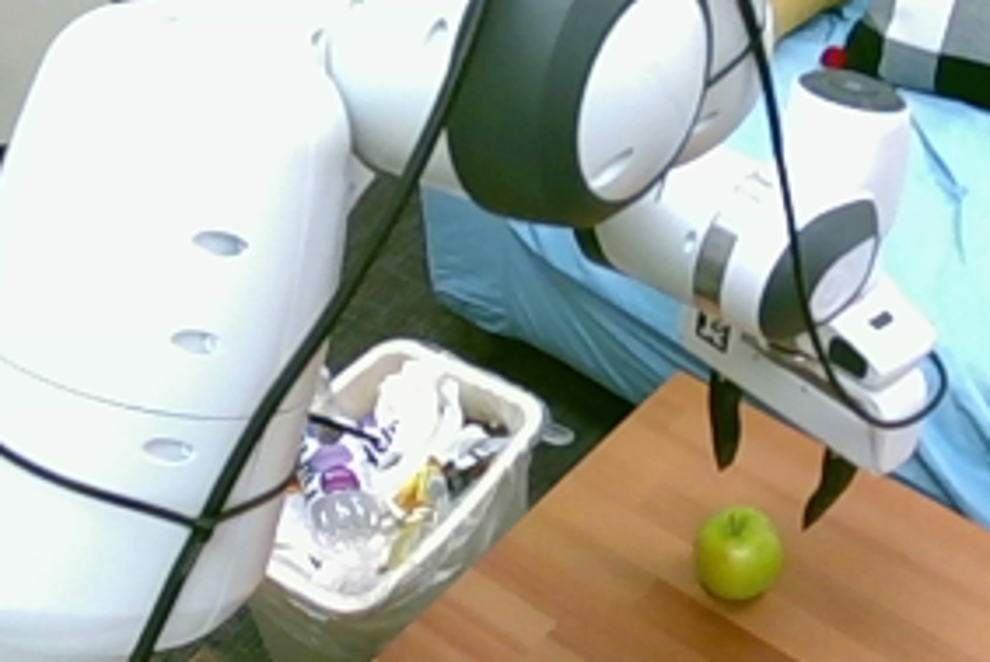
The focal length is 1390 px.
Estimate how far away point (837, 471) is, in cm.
100.0
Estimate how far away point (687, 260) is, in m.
0.812
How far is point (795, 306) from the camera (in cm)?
79.3
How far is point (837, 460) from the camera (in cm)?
99.3
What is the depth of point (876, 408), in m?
0.916
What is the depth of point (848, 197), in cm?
81.0
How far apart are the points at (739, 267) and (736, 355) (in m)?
0.221
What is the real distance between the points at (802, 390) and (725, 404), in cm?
9.7
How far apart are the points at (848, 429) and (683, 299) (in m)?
0.193
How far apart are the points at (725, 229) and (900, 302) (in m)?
0.183
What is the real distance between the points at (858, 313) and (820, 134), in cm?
14.2
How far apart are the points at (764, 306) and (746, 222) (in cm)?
4.9
